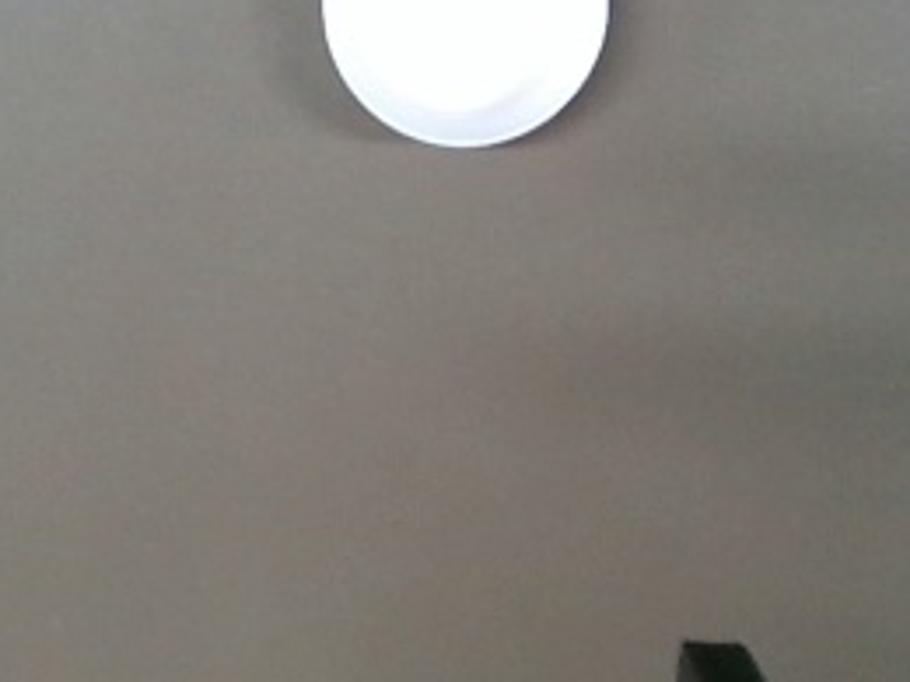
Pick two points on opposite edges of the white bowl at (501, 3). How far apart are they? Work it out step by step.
Physical span ≈ 12.2 cm
Edges: (323, 3), (607, 3)
Span in pixels = 607 − 323 = 284 px
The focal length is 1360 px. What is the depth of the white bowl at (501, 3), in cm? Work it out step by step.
Depth = focal length × physical span ÷ span in pixels = 1360 × 12.2 ÷ 284 = 58.4 cm
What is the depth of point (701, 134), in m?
0.615
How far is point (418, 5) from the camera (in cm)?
61.1
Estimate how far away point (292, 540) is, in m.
0.651
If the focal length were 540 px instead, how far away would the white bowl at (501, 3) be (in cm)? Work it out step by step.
Depth = focal length × physical span ÷ span in pixels = 540 × 12.2 ÷ 284 = 23.2 cm
